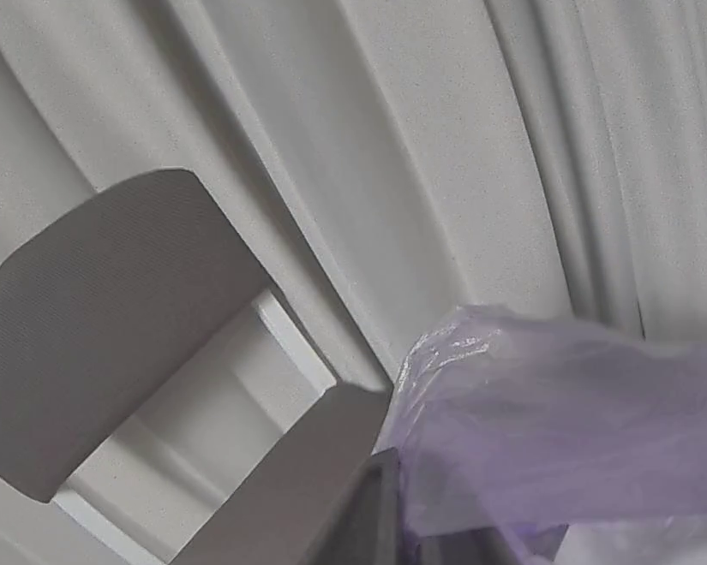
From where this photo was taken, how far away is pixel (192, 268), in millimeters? 497 mm.
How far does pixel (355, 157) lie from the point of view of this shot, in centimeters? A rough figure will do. 42 cm.
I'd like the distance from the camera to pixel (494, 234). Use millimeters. 499 mm.
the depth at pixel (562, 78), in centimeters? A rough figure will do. 38 cm.
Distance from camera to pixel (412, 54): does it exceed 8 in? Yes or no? Yes.
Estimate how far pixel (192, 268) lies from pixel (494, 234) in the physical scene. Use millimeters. 350 mm.
